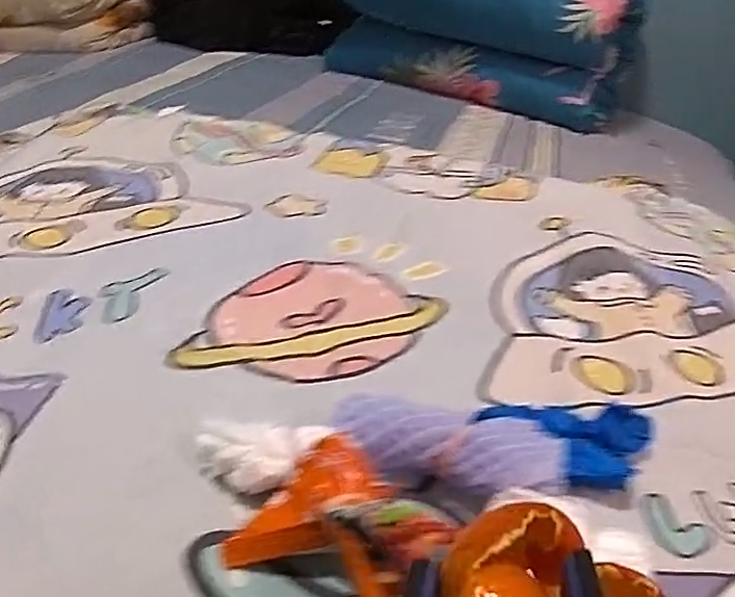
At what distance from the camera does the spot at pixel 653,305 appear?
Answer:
The depth is 522 millimetres.
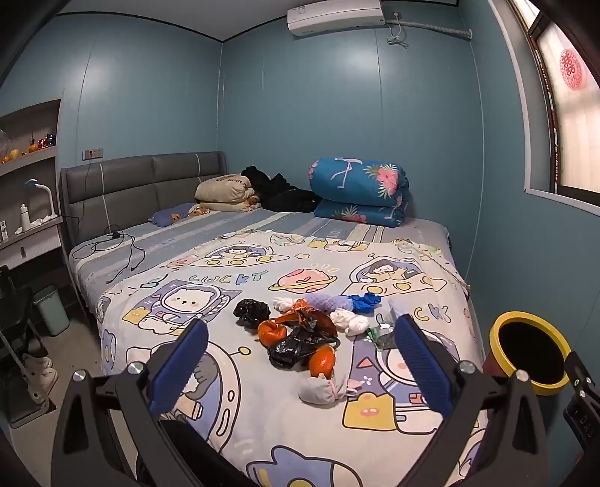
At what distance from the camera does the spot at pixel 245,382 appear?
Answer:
The depth is 325 millimetres.
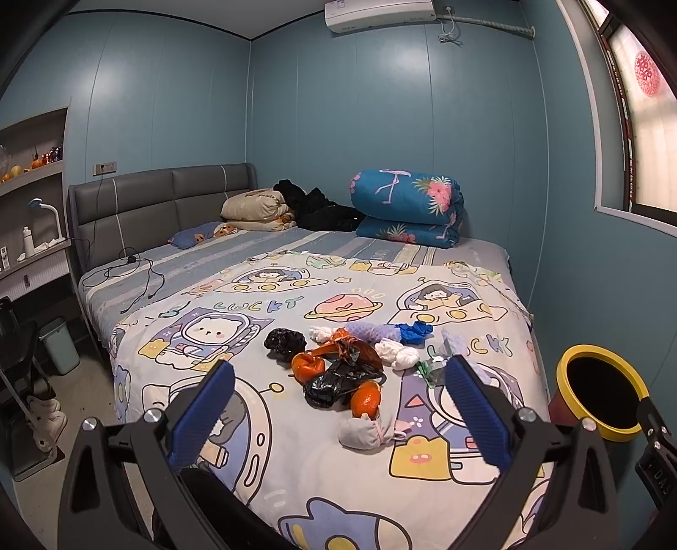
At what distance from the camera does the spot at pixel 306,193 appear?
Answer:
The depth is 2195 millimetres.
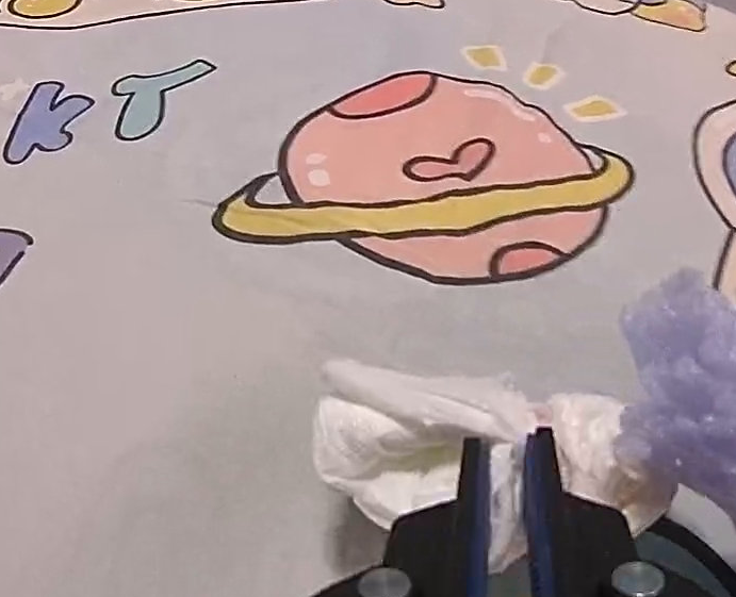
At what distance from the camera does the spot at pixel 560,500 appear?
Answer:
The depth is 95 millimetres.
